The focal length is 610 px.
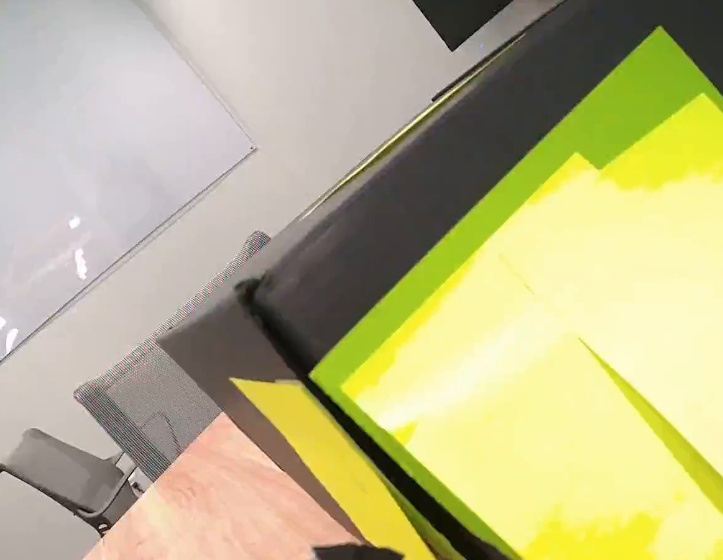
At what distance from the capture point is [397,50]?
195.7 centimetres

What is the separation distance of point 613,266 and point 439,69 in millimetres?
1884

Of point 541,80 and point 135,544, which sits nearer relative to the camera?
point 541,80

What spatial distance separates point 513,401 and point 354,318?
0.034 m

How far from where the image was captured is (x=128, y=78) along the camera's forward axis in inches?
107.60

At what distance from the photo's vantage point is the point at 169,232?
8.878 ft

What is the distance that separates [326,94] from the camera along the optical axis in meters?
2.336

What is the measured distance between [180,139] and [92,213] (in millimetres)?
519

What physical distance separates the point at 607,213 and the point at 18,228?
2.744m

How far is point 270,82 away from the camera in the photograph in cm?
251.9

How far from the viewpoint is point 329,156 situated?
2595mm

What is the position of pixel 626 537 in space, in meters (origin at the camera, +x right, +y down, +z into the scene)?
(0.048, 0.045, 0.101)

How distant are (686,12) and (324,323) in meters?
0.133

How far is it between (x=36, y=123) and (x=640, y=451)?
290.6cm

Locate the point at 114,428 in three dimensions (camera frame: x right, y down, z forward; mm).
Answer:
(-411, 234, 963)

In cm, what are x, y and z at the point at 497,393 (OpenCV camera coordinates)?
(2.6, 2.0, 11.1)

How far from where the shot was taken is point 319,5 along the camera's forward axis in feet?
6.764

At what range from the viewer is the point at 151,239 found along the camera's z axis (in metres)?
2.668

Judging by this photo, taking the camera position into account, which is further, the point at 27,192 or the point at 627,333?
the point at 27,192

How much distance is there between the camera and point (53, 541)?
89.79 inches

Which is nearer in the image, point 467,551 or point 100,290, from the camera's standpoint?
point 467,551

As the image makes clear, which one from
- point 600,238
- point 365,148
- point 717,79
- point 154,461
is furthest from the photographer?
point 365,148

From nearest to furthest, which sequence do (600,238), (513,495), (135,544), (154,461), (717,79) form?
(513,495), (600,238), (717,79), (135,544), (154,461)
